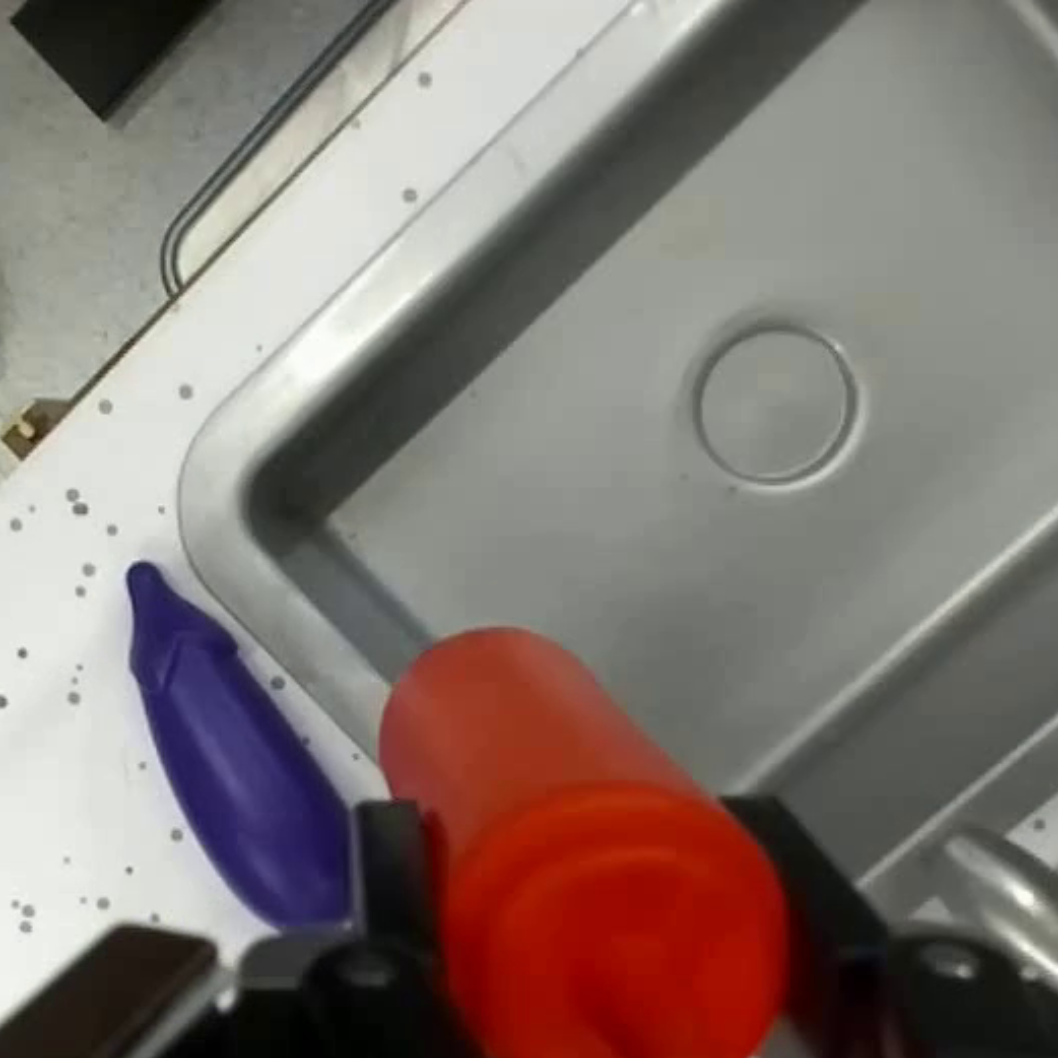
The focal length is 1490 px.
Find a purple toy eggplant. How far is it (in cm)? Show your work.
Pixel: (258, 799)
Endpoints: (173, 786), (279, 715)
Size in pixels = sqrt((279 - 173)^2 + (786 - 715)^2) = 128 px
True size: about 2.7 cm
Depth = focal length * true size / size in pixels = 1490 * 2.7 / 128 = 31.4 cm
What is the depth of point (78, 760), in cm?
33.1
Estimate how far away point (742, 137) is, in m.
0.351
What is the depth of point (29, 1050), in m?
0.109
